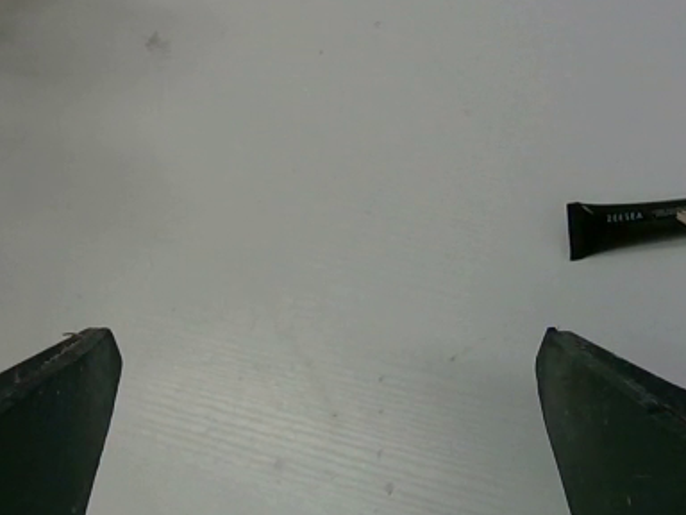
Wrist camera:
**Question:** For this image, determine the depth of the black tube at (x=669, y=222). Measure in centimetres. Roughly is fine. Spell it out.
**Answer:** thirty-four centimetres

**Question:** The point at (x=329, y=369) is how far from the camera, in centimetres? Roughly is fine. Spell it out.
**Answer:** thirty-five centimetres

**Question:** Work out which of the point at (x=568, y=142) and the point at (x=33, y=47) is closer to the camera.
**Answer:** the point at (x=568, y=142)

**Question:** Checking: how far is the point at (x=177, y=308) from my camera right now, in centimetres? Roughly is fine. Spell it out.
**Answer:** thirty-seven centimetres

**Question:** Which is farther out, the point at (x=418, y=356) or the point at (x=68, y=147)?
**Answer:** the point at (x=68, y=147)

**Question:** Work out how far the black tube at (x=669, y=222) is from the point at (x=33, y=47). Measure in centimetres. Roughly is fine. Spell it out.
**Answer:** forty centimetres

